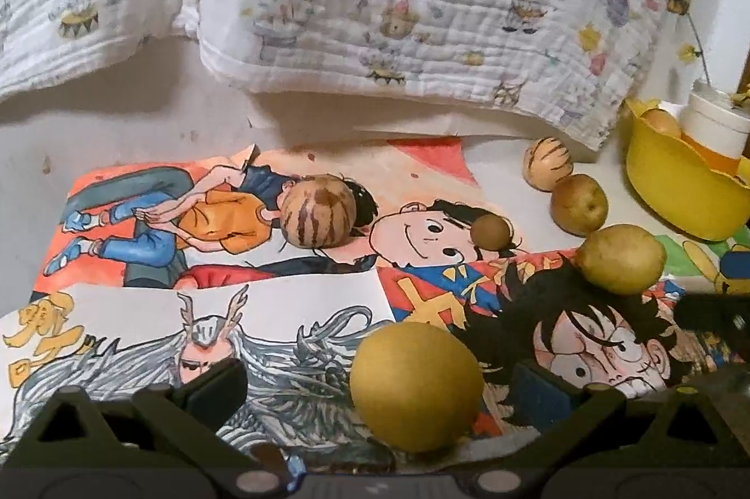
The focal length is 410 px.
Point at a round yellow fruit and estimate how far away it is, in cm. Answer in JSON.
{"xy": [416, 382], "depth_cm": 16.0}
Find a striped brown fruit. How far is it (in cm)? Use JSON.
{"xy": [320, 205], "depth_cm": 25.9}
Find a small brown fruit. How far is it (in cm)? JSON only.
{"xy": [579, 205], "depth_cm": 30.7}
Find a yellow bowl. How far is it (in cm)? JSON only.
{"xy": [708, 205], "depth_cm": 31.6}
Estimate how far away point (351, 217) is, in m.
0.277
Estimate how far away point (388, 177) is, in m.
0.365
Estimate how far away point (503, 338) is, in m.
0.241
